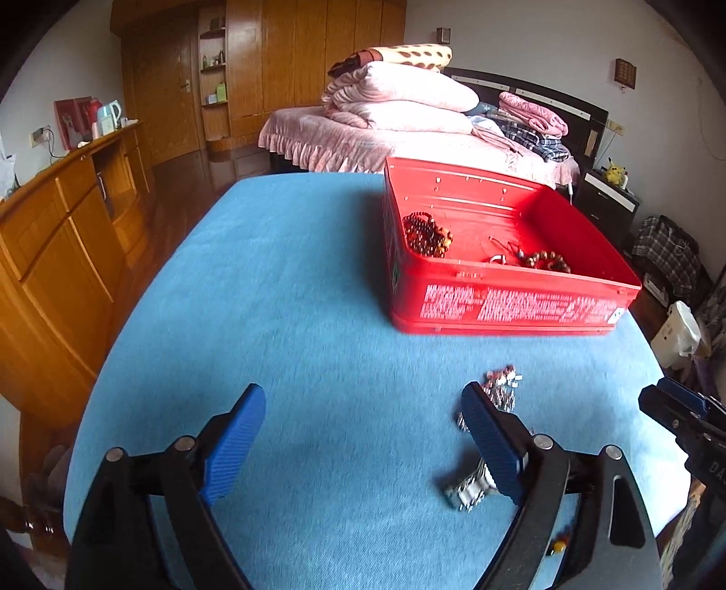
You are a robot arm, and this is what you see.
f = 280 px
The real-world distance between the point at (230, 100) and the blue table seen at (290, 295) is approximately 328.1 cm.
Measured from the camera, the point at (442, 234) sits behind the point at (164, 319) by 7.5 cm.
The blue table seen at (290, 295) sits 22.9 cm from the camera.
